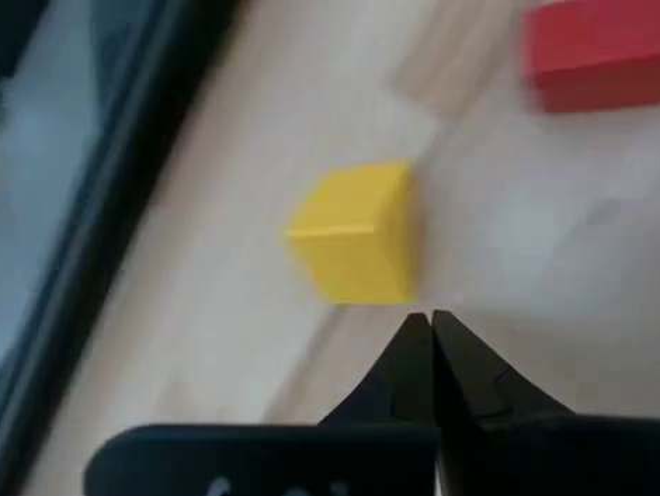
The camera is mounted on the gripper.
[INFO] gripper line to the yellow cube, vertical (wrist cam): 19 millimeters up
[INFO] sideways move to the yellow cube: 16 millimeters left
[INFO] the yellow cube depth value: 121 millimeters
